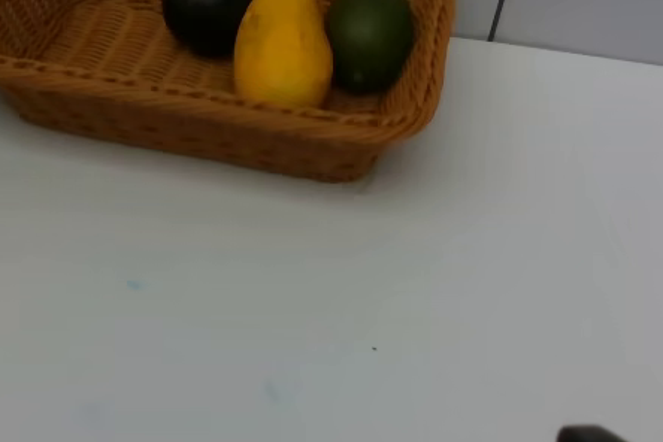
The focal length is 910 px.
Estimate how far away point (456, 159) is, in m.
0.593
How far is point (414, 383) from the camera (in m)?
0.472
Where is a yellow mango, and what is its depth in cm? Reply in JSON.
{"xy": [281, 51], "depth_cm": 55.6}
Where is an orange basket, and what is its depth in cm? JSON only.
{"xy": [63, 29], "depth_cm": 66.3}
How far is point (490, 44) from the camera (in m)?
0.685
